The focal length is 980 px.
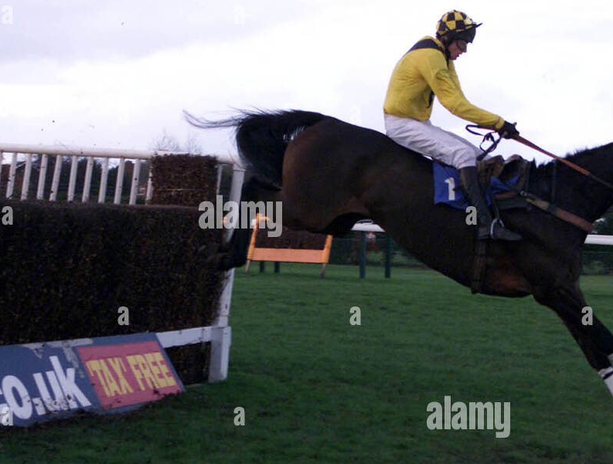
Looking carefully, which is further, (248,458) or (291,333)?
(291,333)

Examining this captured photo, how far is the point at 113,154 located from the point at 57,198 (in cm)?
88

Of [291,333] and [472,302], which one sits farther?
[472,302]

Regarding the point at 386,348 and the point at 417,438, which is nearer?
the point at 417,438

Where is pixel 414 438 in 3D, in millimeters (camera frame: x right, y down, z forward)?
(734, 1405, 6673)

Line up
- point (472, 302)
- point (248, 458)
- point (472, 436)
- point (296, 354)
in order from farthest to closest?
point (472, 302) → point (296, 354) → point (472, 436) → point (248, 458)

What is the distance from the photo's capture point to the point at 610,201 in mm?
6638

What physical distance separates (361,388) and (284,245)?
1025 cm

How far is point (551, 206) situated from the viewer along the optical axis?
21.1 feet

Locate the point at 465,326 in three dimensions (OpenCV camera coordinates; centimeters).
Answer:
(202, 121, 1258)

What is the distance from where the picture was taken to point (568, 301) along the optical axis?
20.7ft

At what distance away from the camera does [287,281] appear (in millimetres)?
16909

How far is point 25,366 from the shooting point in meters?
6.32

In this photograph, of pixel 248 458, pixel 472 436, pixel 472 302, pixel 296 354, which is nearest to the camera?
pixel 248 458

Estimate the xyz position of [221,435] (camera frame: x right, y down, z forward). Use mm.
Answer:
(-560, 1341, 6383)

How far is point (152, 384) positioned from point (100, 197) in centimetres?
209

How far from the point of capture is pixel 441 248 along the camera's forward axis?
21.0 ft

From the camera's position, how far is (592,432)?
7.06m

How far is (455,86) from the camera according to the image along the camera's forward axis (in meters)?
6.47

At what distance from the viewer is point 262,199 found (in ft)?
22.0

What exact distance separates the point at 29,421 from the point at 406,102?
10.6ft

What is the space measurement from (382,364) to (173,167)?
289cm

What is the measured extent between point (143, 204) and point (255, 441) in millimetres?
2667
